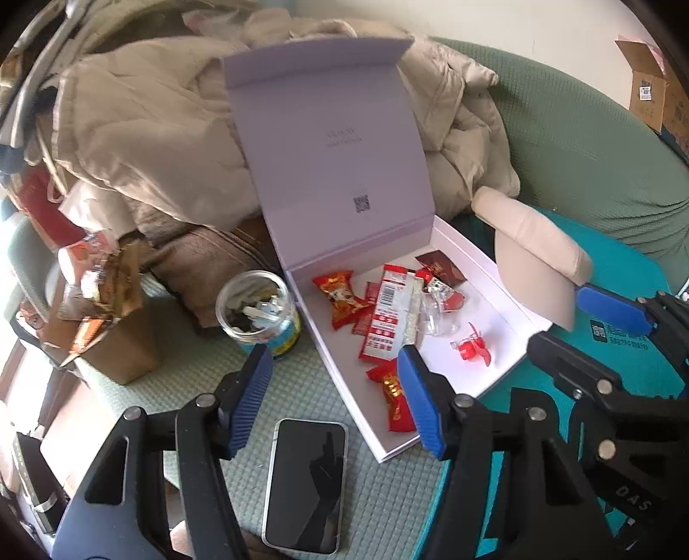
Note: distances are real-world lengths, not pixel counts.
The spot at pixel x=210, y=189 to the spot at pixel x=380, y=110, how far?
8.7 inches.
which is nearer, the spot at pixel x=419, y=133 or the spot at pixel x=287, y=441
The spot at pixel x=287, y=441.
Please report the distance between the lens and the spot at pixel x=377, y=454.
7.5 inches.
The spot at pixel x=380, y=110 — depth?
10.9 inches.
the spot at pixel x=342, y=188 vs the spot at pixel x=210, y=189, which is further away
The spot at pixel x=342, y=188.
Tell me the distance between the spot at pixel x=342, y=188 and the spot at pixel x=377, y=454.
10.8 inches.
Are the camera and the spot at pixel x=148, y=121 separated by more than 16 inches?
No.
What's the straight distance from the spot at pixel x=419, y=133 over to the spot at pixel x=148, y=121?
12.8 inches.
